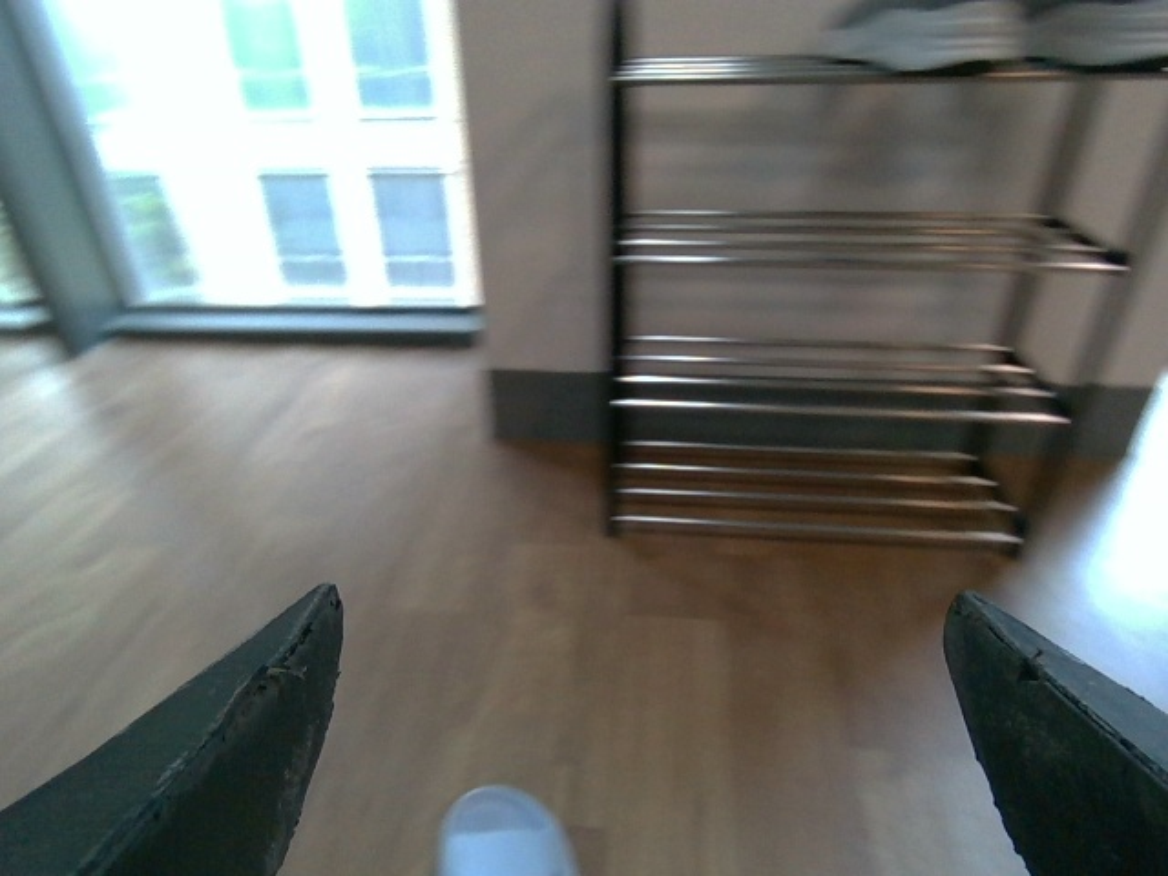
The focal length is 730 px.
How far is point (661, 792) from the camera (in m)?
0.630
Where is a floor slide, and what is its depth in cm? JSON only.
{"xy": [504, 836], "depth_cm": 59.6}
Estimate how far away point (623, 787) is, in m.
0.635
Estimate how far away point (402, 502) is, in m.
0.982
